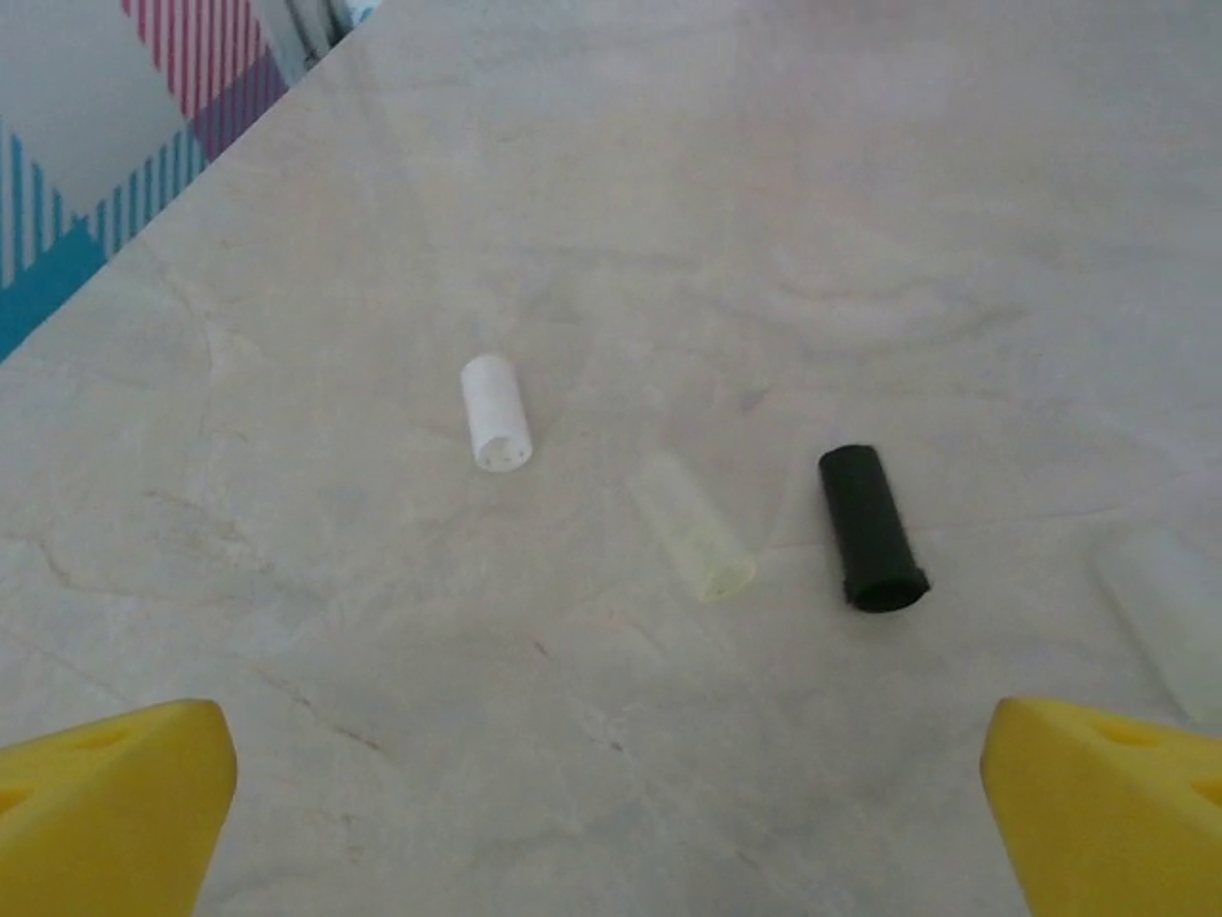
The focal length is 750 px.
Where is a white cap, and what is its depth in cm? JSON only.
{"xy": [495, 411], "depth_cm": 20.0}
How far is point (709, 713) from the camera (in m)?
0.15
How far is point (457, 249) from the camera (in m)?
0.27
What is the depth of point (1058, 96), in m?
0.28
